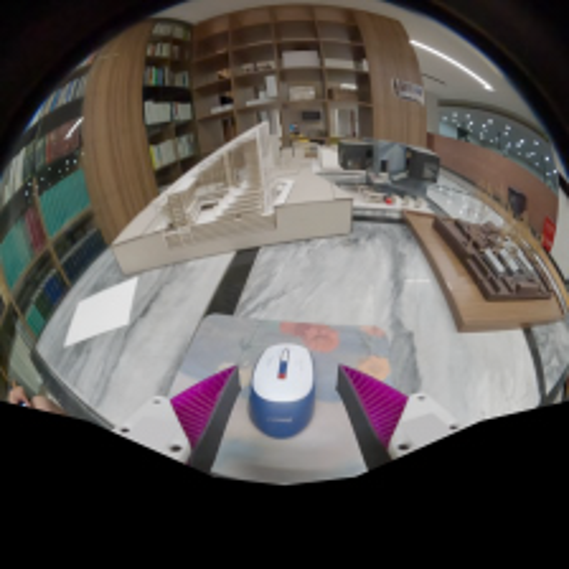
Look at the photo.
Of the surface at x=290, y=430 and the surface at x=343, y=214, the surface at x=290, y=430 is lower.
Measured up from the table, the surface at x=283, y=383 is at 3.7 centimetres.
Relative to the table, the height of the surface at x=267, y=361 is 3.2 centimetres.
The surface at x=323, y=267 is 0.0 centimetres above the table.
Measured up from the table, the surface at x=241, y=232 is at 3.9 centimetres.
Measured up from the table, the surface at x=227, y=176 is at 13.6 centimetres.
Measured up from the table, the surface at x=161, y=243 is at 5.3 centimetres.
